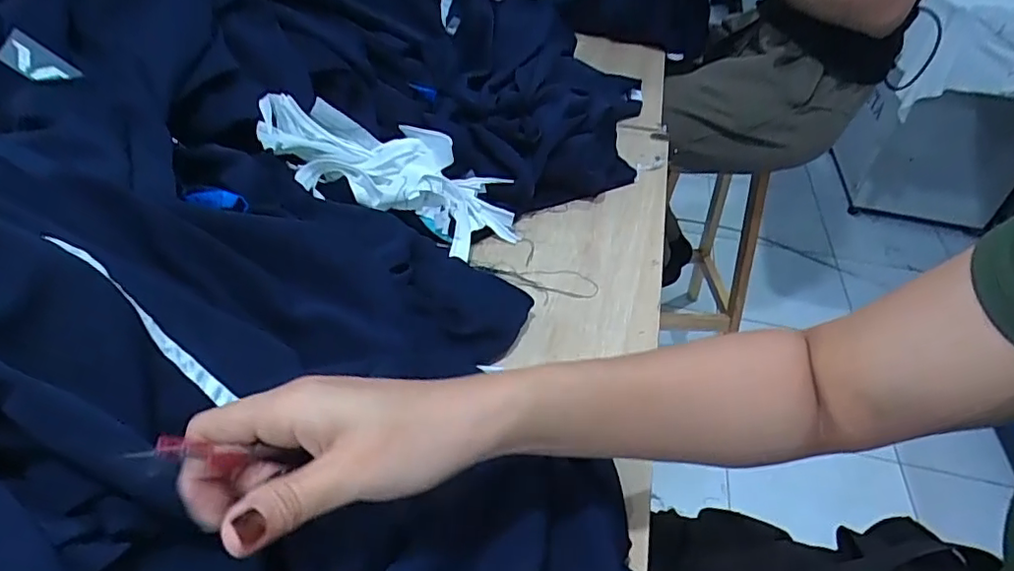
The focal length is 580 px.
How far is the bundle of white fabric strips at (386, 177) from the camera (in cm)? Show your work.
Edge pixels: (256, 123), (518, 239)
Real size ~ 29.9 cm
Size in the image = sqrt((518 - 256)**2 + (239 - 123)**2) = 287 px
Distance from the camera = focal length * real size / size in the image = 580 * 29.9 / 287 = 60.4 cm
